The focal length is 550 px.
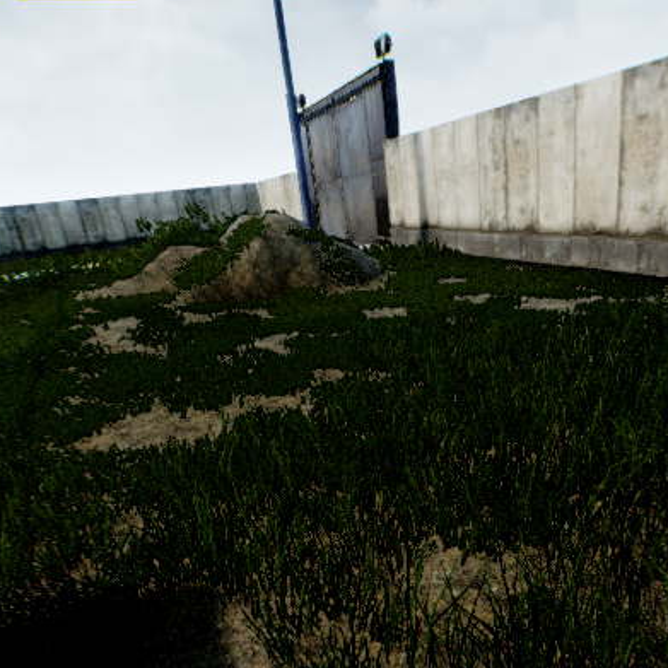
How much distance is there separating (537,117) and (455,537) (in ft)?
38.4

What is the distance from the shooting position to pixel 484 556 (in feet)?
10.6

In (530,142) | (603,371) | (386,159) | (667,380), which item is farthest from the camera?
(386,159)

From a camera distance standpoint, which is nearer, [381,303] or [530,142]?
[381,303]

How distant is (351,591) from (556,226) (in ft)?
37.3

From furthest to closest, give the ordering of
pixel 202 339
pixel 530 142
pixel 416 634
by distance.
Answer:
pixel 530 142, pixel 202 339, pixel 416 634

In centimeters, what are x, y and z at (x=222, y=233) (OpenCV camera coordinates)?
(-273, -247, 1450)

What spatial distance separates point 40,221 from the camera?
38129 mm

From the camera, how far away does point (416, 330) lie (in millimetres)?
7805

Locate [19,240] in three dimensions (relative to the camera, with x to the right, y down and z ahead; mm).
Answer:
(-19917, -5775, 37945)

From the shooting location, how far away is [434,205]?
17.7 metres

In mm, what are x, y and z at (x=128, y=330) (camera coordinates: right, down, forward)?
(-3293, -10, 9308)

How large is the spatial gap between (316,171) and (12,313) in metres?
19.0

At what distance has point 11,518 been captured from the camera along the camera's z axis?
13.7 ft

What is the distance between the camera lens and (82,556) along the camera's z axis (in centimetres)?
391

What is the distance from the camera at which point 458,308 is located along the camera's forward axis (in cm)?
991

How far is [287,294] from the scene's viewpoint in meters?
12.5

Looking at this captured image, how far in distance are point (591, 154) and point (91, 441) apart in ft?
34.7

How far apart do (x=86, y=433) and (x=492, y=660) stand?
4.90 meters

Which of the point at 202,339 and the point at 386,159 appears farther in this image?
the point at 386,159

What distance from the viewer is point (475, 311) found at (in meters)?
9.17

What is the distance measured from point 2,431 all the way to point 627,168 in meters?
11.0

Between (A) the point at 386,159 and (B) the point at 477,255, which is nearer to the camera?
(B) the point at 477,255
